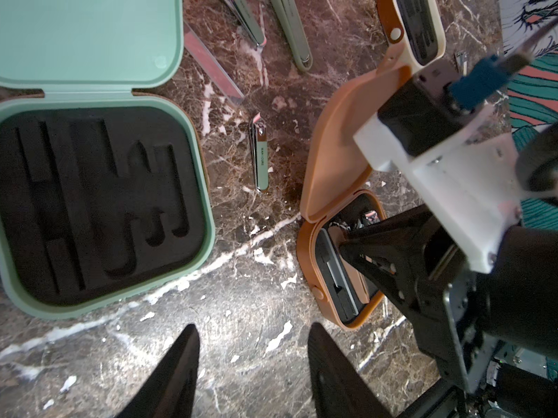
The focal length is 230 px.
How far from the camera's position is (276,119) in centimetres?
21.2

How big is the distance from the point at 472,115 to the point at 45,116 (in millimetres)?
211

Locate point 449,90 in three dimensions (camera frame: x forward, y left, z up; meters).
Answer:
(0.118, -0.078, 0.052)

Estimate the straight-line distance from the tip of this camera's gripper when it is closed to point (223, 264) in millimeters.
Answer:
89

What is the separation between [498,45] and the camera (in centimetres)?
55.0

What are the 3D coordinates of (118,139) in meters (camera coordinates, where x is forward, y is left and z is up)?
(0.129, 0.096, 0.039)

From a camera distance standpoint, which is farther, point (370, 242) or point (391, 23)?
point (391, 23)

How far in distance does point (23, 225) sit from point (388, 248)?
208mm

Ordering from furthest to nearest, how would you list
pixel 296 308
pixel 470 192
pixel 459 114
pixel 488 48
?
pixel 488 48 > pixel 296 308 > pixel 470 192 > pixel 459 114

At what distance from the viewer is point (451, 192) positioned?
132 mm

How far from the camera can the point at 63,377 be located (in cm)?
12.1

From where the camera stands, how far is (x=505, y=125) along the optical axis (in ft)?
1.822

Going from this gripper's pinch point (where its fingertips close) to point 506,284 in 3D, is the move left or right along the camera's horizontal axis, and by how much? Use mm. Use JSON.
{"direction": "right", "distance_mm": 116}

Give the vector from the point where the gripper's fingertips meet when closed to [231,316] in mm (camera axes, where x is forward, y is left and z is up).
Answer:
(85, 27, -30)

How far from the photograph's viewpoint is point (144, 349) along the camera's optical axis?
145mm

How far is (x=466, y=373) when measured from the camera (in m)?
0.133

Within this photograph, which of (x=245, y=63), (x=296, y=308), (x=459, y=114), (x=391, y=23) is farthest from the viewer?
(x=391, y=23)

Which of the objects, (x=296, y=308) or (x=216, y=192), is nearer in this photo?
(x=216, y=192)

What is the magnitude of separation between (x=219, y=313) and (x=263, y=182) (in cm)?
10.3

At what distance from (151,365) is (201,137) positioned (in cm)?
15.1

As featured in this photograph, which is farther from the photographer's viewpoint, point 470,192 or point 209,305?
point 209,305

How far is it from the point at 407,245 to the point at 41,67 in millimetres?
218

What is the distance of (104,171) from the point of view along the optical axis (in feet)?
0.416

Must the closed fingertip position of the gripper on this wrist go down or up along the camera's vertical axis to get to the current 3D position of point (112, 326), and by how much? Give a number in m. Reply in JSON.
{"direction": "down", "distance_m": 0.020}

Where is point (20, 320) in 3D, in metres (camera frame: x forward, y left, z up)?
(0.111, 0.138, -0.056)

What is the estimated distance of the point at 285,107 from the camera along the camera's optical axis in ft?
0.714

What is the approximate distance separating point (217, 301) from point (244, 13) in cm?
21.7
